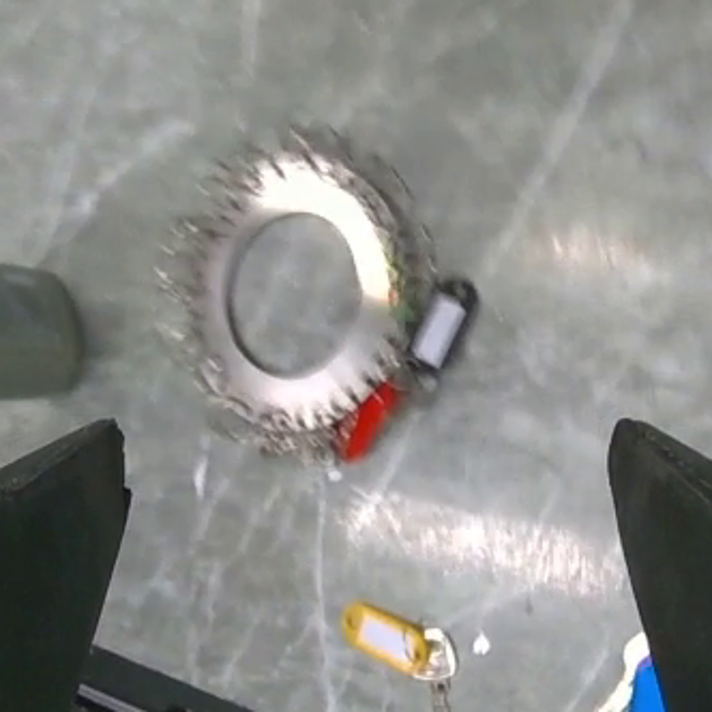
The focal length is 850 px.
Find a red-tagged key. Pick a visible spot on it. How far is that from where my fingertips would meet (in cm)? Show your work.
Where the fingertips would meet: at (365, 441), depth ~ 14.9 cm
Red-tagged key: at (363, 427), depth ~ 40.9 cm
Forward = object depth - fingertip depth = 40.9 - 14.9 = 26.0 cm
Right of the fingertips ~ -1.0 cm
Down from the fingertips ~ 2.6 cm
Total distance = sqrt(forward**2 + right**2 + down**2) = sqrt(26.0**2 + (-1.0)**2 + 2.6**2) = 26.1 cm
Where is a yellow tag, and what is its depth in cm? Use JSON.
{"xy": [376, 631], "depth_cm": 40.4}
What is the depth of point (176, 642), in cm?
47.0
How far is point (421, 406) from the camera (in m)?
0.401
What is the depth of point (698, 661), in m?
0.108
